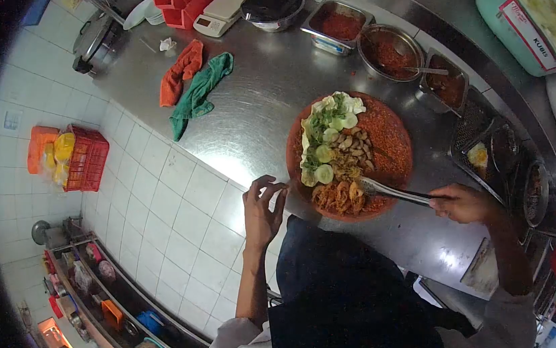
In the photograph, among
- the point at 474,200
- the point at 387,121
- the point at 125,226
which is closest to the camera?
the point at 474,200

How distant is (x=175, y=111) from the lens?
1.962ft

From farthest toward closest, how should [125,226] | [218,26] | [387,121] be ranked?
[125,226] > [218,26] > [387,121]

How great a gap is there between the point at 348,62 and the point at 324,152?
0.32m

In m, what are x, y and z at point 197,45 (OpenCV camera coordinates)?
(-0.301, -0.453, 0.595)

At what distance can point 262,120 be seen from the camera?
56.7 cm

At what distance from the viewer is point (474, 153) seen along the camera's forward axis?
426mm

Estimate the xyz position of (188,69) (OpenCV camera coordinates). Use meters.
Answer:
(-0.312, -0.349, 0.593)

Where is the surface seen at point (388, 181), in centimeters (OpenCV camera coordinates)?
(28.8, 1.9, 48.6)

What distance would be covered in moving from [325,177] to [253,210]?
202 millimetres

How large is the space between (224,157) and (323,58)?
429 millimetres

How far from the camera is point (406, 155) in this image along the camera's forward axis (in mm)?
468

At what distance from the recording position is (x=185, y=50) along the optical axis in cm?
60.5

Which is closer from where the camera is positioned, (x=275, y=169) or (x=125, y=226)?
(x=275, y=169)

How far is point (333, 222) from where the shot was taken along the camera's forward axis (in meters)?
0.53

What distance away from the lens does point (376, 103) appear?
0.48 meters

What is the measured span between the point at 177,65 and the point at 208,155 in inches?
13.63

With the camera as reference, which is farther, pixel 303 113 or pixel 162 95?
pixel 162 95

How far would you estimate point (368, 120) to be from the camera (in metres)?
0.50

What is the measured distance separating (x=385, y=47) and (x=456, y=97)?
27.6cm

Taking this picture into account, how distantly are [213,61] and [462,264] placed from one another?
110.2cm

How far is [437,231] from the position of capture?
48.6cm
